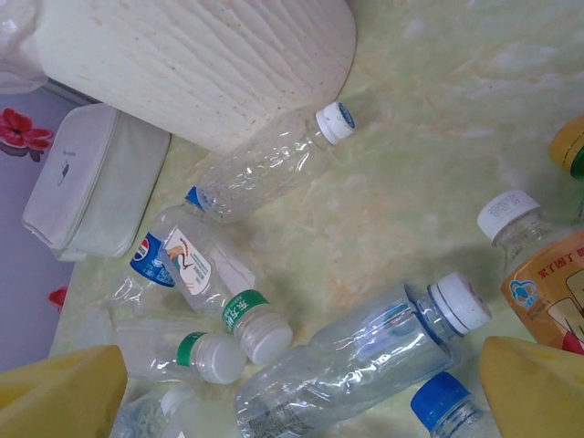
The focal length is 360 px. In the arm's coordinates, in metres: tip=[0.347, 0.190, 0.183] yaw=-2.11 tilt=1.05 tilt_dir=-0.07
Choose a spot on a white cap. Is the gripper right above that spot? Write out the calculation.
White cap: pixel (459, 302)
Spot straight below the gripper: (477, 372)
Error right in the image ~ 0.009 m, ignoring height (the point only appears left of the landing spot because of the viewpoint)
Error up in the image ~ 0.033 m
Image right, in the arm's axes = (cos(yaw), sin(yaw)) = (cos(-2.11), sin(-2.11)) = (-0.513, -0.858)
Image up, in the arm's axes = (-sin(yaw), cos(yaw)) = (0.858, -0.513)
Move = error right * image right + error up * image up = 0.009 * (-0.513, -0.858) + 0.033 * (0.858, -0.513) = (0.024, -0.025) m
New position = tip + move = (0.347, 0.190) + (0.024, -0.025) = (0.371, 0.165) m
Distance to move = sqrt(0.024**2 + (-0.025)**2) = 0.035 m
Lined up (within 0.02 m)? 0.035 >= 0.02, so no
